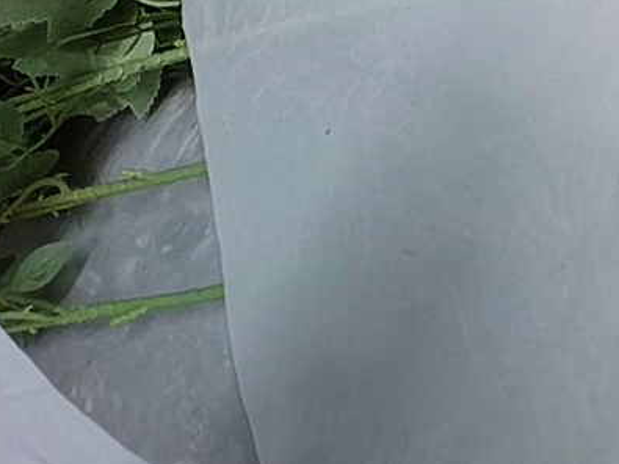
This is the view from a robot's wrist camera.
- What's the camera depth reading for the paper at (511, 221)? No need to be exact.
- Around 135 millimeters
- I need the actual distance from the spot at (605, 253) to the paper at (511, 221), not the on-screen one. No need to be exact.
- Around 27 millimeters
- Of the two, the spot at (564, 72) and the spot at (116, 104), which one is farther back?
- The spot at (116, 104)
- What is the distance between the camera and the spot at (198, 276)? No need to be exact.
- Around 189 millimeters
